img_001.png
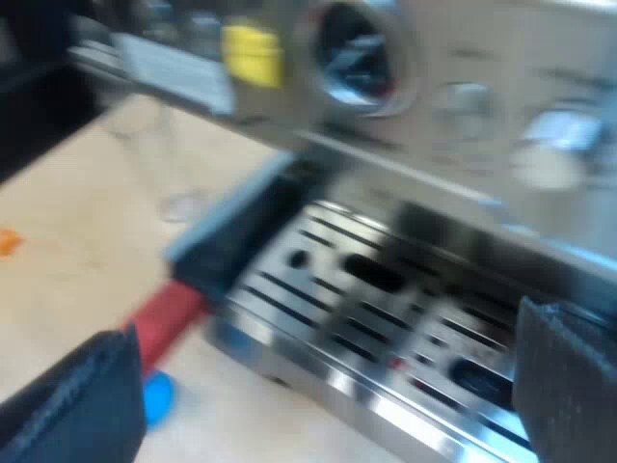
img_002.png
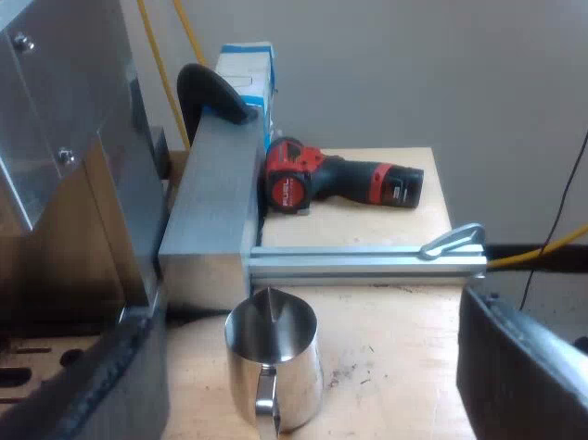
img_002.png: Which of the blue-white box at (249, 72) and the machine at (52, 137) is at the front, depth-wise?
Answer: The machine.
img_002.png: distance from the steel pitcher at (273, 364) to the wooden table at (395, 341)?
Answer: 15.9 centimetres.
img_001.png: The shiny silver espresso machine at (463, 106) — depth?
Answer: 18.4 centimetres.
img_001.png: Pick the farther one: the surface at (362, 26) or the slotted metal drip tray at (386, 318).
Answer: The slotted metal drip tray at (386, 318).
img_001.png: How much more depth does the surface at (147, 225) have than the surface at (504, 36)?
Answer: 40.8 centimetres.
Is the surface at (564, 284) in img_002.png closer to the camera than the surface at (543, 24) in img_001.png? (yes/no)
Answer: No.
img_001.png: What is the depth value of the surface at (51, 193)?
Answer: 62.7 centimetres.
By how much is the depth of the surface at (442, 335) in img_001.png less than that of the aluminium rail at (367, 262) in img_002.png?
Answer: 18.3 centimetres.
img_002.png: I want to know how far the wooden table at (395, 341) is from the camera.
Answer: 51.9 centimetres.
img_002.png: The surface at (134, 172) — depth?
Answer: 47.6 centimetres.
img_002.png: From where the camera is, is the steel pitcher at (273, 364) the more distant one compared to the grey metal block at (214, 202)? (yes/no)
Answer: No.
